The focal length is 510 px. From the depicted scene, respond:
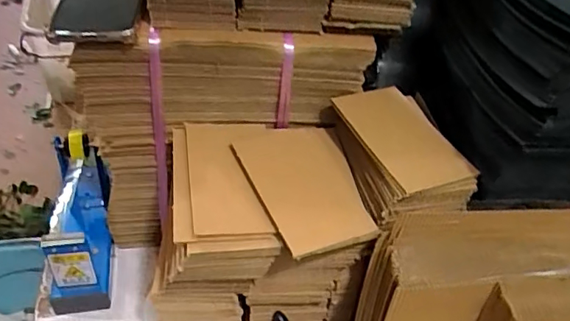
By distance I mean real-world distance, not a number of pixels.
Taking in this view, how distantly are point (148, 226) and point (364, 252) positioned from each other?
29.6 centimetres

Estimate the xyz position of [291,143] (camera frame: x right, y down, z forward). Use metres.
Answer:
(0.007, -0.018, 0.528)

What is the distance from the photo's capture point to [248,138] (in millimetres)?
517

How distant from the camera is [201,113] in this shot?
52.5cm

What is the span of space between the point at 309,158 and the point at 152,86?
6.80 inches

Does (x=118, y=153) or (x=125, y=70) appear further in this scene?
(x=118, y=153)

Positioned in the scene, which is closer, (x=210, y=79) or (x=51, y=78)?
(x=210, y=79)

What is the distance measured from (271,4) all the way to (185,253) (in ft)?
0.75

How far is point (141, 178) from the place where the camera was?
576 millimetres

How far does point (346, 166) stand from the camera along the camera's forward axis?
524 mm

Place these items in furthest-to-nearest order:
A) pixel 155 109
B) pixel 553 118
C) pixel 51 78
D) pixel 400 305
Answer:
pixel 51 78 > pixel 155 109 > pixel 400 305 > pixel 553 118

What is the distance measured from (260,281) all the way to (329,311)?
9.6 cm

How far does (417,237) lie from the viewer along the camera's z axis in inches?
16.27

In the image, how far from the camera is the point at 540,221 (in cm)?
42.6

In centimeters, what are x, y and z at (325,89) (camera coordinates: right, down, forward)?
(4.2, -7.4, 52.5)

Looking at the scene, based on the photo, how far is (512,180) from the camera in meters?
0.44

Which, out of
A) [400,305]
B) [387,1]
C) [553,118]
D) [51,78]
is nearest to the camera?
[553,118]

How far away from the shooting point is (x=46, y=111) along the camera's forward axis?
2.46m

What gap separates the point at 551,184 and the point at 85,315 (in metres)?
0.50

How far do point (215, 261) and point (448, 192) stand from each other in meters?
0.21

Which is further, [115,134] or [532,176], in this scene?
[115,134]

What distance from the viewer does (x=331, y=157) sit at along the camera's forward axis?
20.74 inches

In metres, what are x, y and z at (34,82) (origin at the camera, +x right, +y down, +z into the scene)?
(-1.256, -0.390, 2.549)
